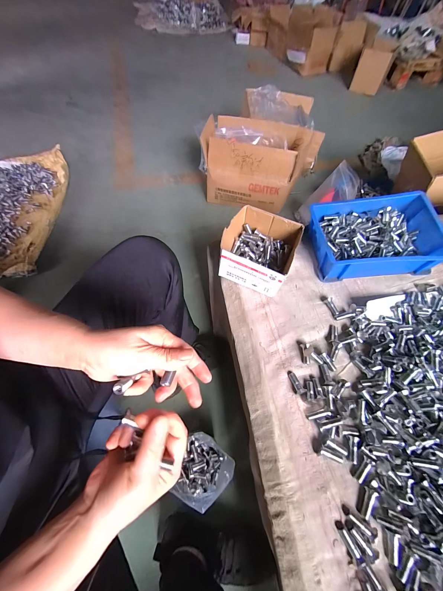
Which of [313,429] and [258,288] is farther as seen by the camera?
[258,288]

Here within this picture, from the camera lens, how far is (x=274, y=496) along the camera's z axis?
0.336 metres

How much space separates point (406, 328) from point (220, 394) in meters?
0.481

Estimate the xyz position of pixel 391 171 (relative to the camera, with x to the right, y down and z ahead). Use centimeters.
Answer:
(90.1, -66.1, 124.2)

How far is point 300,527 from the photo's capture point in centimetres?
30.9

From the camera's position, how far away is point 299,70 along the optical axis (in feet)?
6.848

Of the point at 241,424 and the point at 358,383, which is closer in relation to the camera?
the point at 358,383

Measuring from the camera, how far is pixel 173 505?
1.819ft

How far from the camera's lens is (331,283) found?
0.512m

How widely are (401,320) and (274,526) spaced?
0.417 metres

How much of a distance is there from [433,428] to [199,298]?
666 millimetres

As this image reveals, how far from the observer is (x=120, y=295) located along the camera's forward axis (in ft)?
1.243

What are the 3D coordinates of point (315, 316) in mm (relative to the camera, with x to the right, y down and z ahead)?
(190, 42, 472)

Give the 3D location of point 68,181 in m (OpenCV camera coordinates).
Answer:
(-0.737, -0.549, 1.123)

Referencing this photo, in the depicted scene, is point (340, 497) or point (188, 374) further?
point (340, 497)

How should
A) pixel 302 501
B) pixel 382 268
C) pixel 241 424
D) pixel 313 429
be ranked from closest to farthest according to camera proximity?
pixel 302 501 → pixel 313 429 → pixel 382 268 → pixel 241 424

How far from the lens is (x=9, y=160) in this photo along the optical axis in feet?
3.825

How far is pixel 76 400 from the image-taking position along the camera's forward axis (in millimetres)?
376

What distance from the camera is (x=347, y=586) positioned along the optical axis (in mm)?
286

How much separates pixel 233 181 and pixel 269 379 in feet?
2.790

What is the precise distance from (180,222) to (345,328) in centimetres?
79.7

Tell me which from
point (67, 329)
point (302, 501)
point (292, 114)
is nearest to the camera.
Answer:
point (67, 329)

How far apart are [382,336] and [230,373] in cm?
39.4
